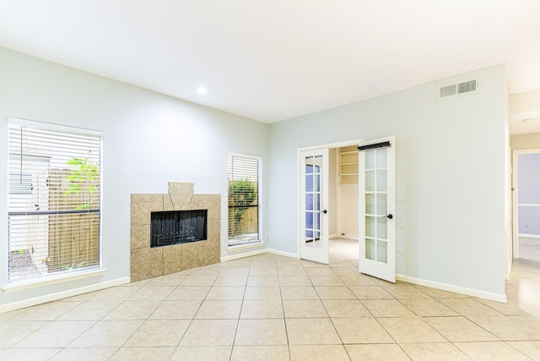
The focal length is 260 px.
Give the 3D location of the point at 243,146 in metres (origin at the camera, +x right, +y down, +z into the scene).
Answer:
(-0.56, -0.71, 5.47)

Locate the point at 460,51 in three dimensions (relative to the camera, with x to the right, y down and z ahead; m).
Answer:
(2.15, -1.46, 2.94)

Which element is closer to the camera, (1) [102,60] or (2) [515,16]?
(2) [515,16]

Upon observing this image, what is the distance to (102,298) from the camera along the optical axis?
325 cm

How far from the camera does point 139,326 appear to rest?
8.40 ft

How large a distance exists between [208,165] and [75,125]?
2.07 m

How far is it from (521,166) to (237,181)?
28.6 feet

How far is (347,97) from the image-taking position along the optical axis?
4387 millimetres

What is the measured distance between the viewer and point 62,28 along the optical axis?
2.55 m

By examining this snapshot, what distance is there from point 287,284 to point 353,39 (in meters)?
3.23

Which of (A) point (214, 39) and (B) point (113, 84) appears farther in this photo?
(B) point (113, 84)

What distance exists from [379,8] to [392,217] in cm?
272

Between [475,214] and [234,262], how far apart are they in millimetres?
3857

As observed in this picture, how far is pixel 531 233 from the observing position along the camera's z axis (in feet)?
25.0

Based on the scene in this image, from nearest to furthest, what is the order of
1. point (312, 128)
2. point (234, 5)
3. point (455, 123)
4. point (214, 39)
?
point (234, 5), point (214, 39), point (455, 123), point (312, 128)

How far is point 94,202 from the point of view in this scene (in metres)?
3.54

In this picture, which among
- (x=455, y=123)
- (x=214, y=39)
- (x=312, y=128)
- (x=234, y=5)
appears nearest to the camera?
(x=234, y=5)

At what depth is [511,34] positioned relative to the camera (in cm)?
262

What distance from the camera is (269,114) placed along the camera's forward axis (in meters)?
5.31

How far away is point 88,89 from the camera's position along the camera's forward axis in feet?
11.4

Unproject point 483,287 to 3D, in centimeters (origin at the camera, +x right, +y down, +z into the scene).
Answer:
(267, 133, 325)

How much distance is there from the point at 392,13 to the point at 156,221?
407 cm

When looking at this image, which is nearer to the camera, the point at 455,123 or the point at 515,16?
the point at 515,16
